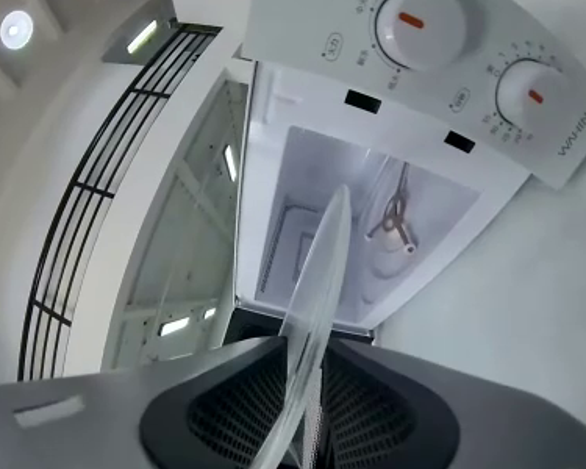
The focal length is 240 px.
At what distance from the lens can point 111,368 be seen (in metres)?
2.05

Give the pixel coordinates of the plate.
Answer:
(316,307)

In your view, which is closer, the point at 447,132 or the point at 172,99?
the point at 447,132

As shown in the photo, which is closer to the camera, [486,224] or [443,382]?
[443,382]

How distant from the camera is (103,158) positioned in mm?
2398

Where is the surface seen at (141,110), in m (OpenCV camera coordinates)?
(-1.961, -1.572, 2.570)

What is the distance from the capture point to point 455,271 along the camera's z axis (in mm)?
259

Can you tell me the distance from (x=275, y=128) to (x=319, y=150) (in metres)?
0.30

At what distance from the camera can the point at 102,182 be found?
92.73 inches

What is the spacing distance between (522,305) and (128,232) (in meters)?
2.70

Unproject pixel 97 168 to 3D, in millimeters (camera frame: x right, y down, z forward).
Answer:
(-2353, -781, 2369)

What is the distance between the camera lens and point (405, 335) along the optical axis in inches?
12.81

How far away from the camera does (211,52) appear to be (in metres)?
2.64

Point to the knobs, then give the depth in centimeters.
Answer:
(421, 22), 7.2 centimeters

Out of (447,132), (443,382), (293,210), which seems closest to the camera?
(443,382)

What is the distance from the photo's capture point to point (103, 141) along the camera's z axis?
242.7 cm

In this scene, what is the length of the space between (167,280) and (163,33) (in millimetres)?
3906

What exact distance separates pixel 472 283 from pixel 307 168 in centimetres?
36.2

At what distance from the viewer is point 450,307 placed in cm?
25.2
